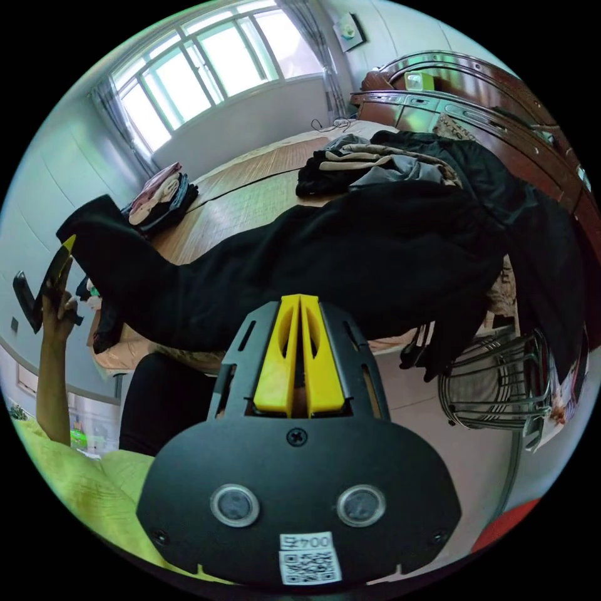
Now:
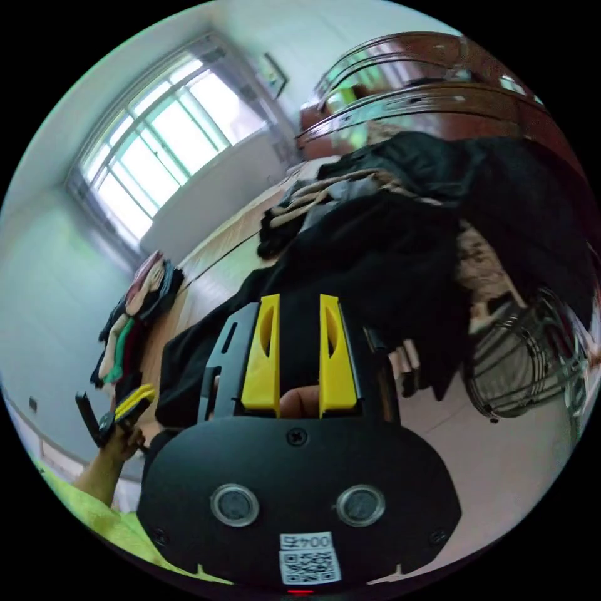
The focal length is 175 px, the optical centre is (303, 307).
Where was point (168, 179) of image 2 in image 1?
[202, 97]
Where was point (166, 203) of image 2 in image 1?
[193, 119]
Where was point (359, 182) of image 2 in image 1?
[426, 166]
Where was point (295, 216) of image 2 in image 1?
[349, 168]
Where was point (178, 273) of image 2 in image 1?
[192, 190]
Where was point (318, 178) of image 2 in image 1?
[374, 141]
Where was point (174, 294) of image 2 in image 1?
[184, 211]
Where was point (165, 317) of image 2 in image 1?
[169, 233]
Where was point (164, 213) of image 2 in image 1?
[188, 129]
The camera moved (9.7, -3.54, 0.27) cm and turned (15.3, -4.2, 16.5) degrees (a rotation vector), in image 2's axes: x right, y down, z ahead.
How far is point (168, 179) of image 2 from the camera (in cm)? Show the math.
Match in image 1: (202, 97)
Lens distortion: too large to triangulate
Depth by eye ≈ 166.2 cm
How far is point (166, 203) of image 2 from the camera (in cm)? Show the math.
Match in image 1: (193, 119)
Lens distortion: too large to triangulate
Depth by eye ≈ 178.7 cm
